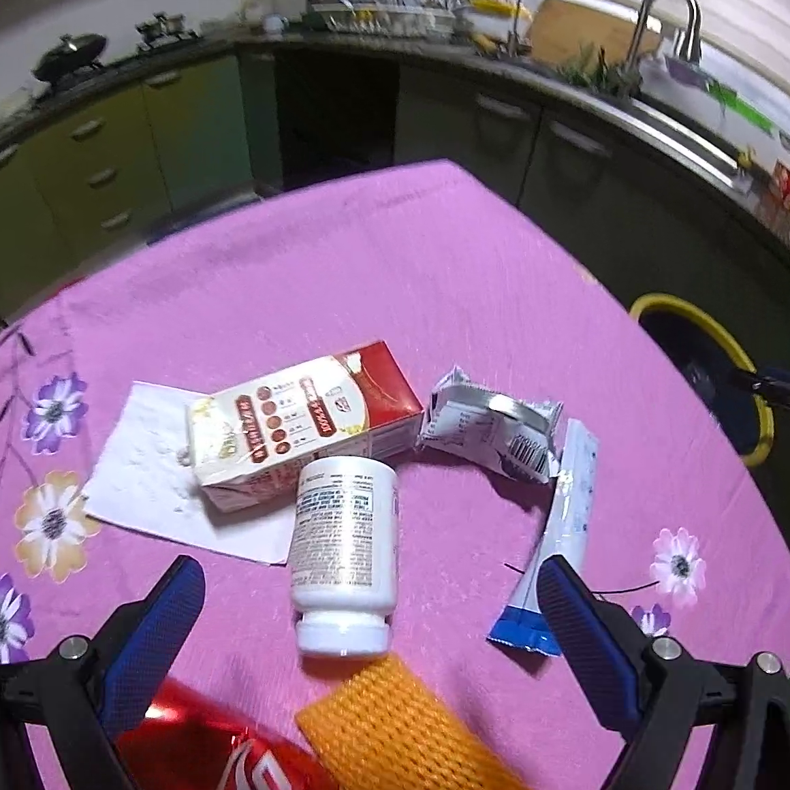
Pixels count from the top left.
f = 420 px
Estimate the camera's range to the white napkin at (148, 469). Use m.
Close to 0.22 metres.
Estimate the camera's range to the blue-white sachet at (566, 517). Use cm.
Close to 19 centimetres.
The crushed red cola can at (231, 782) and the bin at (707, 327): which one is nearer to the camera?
The crushed red cola can.
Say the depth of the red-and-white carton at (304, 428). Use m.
The red-and-white carton at (304, 428) sits about 0.20 metres away.
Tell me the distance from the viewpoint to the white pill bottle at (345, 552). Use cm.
16 centimetres or so.
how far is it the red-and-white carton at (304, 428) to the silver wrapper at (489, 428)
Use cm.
Straight line: 9 centimetres.
